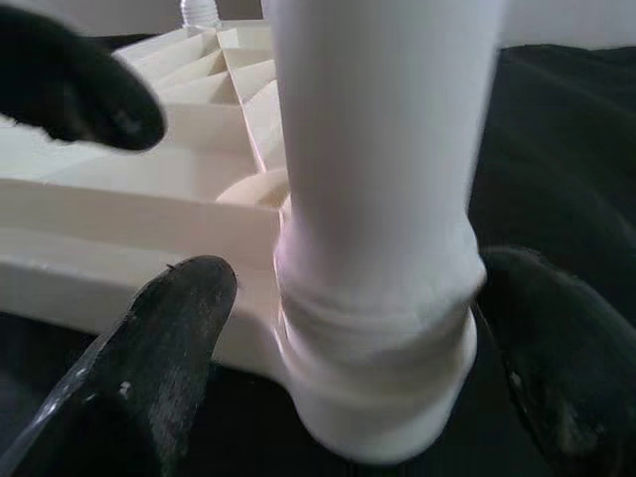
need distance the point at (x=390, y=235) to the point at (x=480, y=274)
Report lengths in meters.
Roughly 0.024 m in a straight line.

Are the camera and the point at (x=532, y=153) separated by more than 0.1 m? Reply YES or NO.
YES.

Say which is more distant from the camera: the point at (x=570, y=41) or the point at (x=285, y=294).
the point at (x=570, y=41)

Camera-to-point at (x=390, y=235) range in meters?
Somewhere near 0.067 m.

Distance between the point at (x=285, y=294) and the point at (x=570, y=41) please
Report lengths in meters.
About 0.494 m, straight-line.

